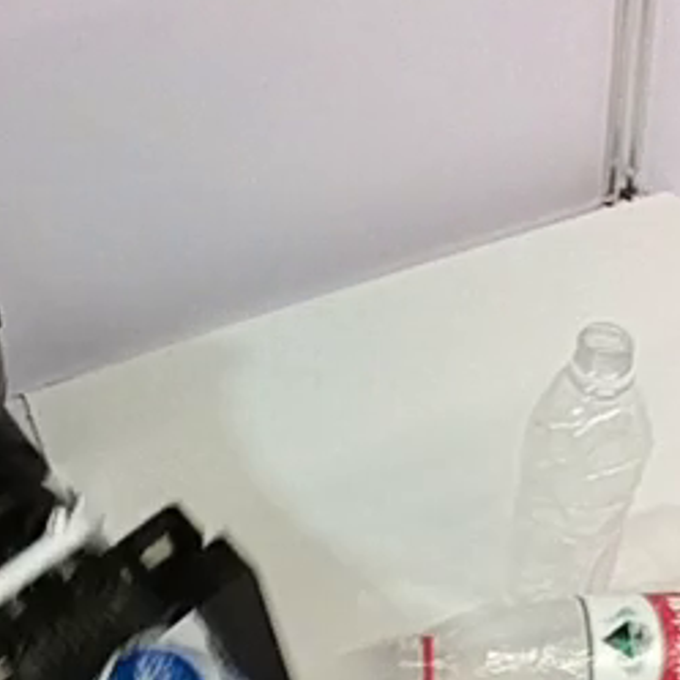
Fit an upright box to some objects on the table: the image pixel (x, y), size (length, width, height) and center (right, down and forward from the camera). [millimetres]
- clear plastic bottle: [588, 441]; [59, 34, 204]; [123, 90, 473] mm

